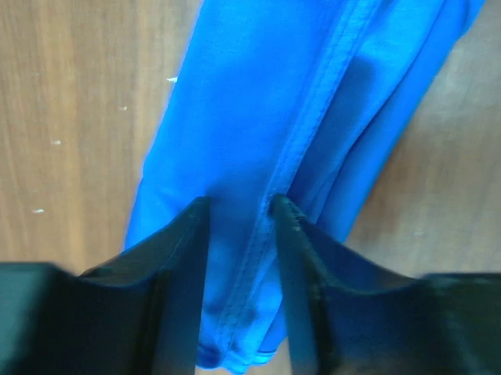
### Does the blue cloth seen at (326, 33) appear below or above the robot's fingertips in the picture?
above

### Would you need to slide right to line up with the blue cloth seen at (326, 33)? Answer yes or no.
yes

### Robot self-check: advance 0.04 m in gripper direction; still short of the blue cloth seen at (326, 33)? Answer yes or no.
no

